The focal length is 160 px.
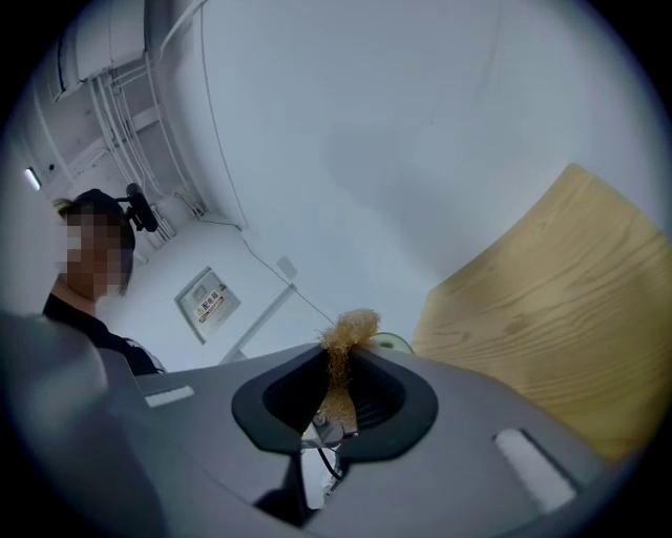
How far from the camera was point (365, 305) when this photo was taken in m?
1.044

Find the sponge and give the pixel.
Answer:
(341, 353)

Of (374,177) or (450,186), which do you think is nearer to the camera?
(450,186)

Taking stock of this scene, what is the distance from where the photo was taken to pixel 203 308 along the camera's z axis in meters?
1.109

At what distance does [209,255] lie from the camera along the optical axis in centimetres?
135.0

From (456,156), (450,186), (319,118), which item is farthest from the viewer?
(319,118)

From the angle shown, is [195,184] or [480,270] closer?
[480,270]

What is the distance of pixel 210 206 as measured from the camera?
159.0 centimetres

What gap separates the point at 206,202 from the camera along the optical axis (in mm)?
1545

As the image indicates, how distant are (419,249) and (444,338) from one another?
304 millimetres

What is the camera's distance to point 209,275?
4.146 feet

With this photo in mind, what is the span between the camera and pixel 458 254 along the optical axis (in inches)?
17.24

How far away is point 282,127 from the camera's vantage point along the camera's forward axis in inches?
18.20

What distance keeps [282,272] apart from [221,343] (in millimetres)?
748

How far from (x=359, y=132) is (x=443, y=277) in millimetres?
564

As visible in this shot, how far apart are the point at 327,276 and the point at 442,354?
85.0 centimetres

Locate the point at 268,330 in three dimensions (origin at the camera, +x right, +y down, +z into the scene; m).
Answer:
(-0.523, 0.518, 1.130)

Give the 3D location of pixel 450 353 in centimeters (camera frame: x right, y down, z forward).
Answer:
(26.3, 20.4, 28.5)
